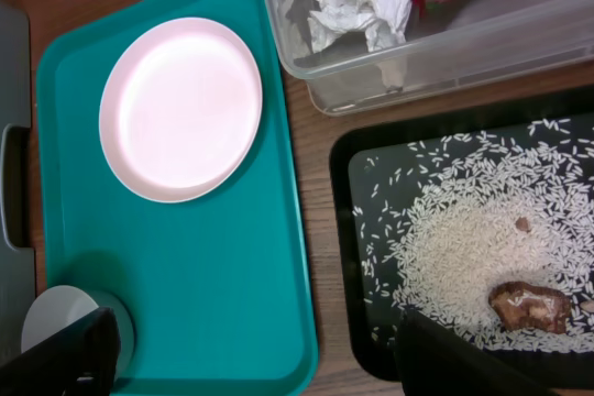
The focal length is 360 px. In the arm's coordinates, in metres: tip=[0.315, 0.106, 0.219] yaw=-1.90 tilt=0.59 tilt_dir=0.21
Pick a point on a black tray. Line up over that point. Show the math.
Black tray: pixel (562, 370)
Going straight down, the gripper lands at: (342, 255)
Gap right in the picture ~ 0.150 m
Gap up in the picture ~ -0.074 m
Picture right, in the arm's axes = (cos(yaw), sin(yaw)) = (cos(-1.90), sin(-1.90)) = (-0.323, -0.946)
Picture up, in the arm's axes = (-sin(yaw), cos(yaw)) = (0.946, -0.323)
Move = gap right * picture right + gap up * picture up = 0.150 * (-0.323, -0.946) + (-0.074) * (0.946, -0.323) = (-0.118, -0.118) m
New position = tip + move = (0.315, 0.106) + (-0.118, -0.118) = (0.197, -0.012) m
Distance to move = sqrt((-0.118)**2 + (-0.118)**2) = 0.167 m
Lined up before moving (within 0.02 m)? 0.167 >= 0.02, so no
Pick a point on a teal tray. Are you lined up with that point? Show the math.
Teal tray: pixel (198, 260)
Going straight down, the gripper lands at: (342, 255)
Gap right in the picture ~ -0.140 m
Gap up in the picture ~ -0.010 m
Picture right, in the arm's axes = (cos(yaw), sin(yaw)) = (cos(-1.90), sin(-1.90)) = (-0.323, -0.946)
Picture up, in the arm's axes = (-sin(yaw), cos(yaw)) = (0.946, -0.323)
Move = gap right * picture right + gap up * picture up = -0.140 * (-0.323, -0.946) + (-0.010) * (0.946, -0.323) = (0.036, 0.136) m
New position = tip + move = (0.315, 0.106) + (0.036, 0.136) = (0.351, 0.242) m
Distance to move = sqrt(0.036**2 + 0.136**2) = 0.141 m
Lined up (within 0.02 m)? 0.141 >= 0.02, so no
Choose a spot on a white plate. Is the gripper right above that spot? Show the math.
White plate: pixel (184, 95)
Going straight down, the gripper lands at: (342, 255)
Gap right in the picture ~ -0.158 m
Gap up in the picture ~ 0.159 m
Picture right, in the arm's axes = (cos(yaw), sin(yaw)) = (cos(-1.90), sin(-1.90)) = (-0.323, -0.946)
Picture up, in the arm's axes = (-sin(yaw), cos(yaw)) = (0.946, -0.323)
Move = gap right * picture right + gap up * picture up = -0.158 * (-0.323, -0.946) + 0.159 * (0.946, -0.323) = (0.201, 0.098) m
New position = tip + move = (0.315, 0.106) + (0.201, 0.098) = (0.516, 0.204) m
Distance to move = sqrt(0.201**2 + 0.098**2) = 0.224 m
Lined up (within 0.02 m)? 0.224 >= 0.02, so no
